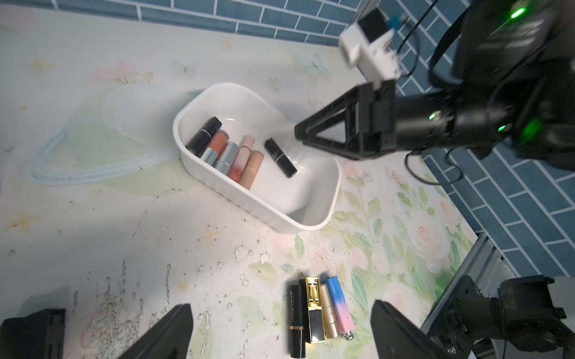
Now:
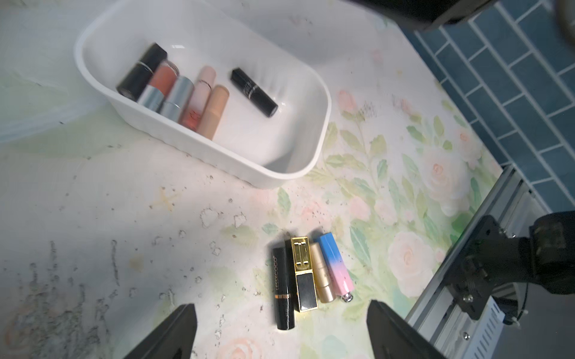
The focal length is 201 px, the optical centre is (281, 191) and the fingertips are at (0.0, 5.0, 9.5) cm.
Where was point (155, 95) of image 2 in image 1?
[212, 154]
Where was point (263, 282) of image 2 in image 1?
[280, 314]
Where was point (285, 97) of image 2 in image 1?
[304, 163]
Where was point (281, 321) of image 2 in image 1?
[295, 350]
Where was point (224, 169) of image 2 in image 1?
[255, 215]
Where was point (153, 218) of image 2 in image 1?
[199, 249]
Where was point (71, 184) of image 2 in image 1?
[142, 216]
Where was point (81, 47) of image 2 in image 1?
[180, 118]
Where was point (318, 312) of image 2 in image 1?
[323, 347]
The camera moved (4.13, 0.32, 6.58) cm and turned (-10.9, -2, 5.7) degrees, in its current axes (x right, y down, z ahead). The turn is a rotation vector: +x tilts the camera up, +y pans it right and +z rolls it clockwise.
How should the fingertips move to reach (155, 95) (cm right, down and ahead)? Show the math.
Same point in image 1: (212, 154)
Lens distortion: small
With the camera's turn undone = (212, 154) rotated by (10.9, 2, -5.7) degrees = (211, 120)
Disparity in x = 211 - 155 = 56 px
Pixels from centre = 211 - 281 = -70 px
Depth = (focal length × move right - pixels from centre × move ahead) / disparity = (201 × 4.13 - (-70) × 6.58) / 56 = (830.13 - (-460.6)) / 56 = 1290.73 / 56 = 23.0 cm
Right of the camera ≈ -14.3 cm
Down from the camera ≈ -10.3 cm
From the fingertips = (right, down, depth) - fingertips = (-14.3, -10.3, 23.0) - (0.0, 5.0, 9.5) = (-14.3, -15.3, 13.5) cm
Between the fingers? no
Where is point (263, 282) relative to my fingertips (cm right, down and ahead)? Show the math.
Same point in image 1: (280, 314)
Lens distortion: small
With the camera's turn undone = (280, 314) rotated by (10.9, 2, -5.7) degrees = (296, 266)
Disparity in x = 296 - 263 = 33 px
Pixels from centre = 296 - 281 = 15 px
Depth = (focal length × move right - pixels from centre × move ahead) / disparity = (201 × 4.13 - 15 × 6.58) / 33 = (830.13 - 98.7) / 33 = 731.43 / 33 = 22.2 cm
Right of the camera ≈ -1.9 cm
Down from the camera ≈ 9.3 cm
From the fingertips = (right, down, depth) - fingertips = (-1.9, 9.3, 22.2) - (0.0, 5.0, 9.5) = (-1.9, 4.3, 12.7) cm
Between the fingers? no
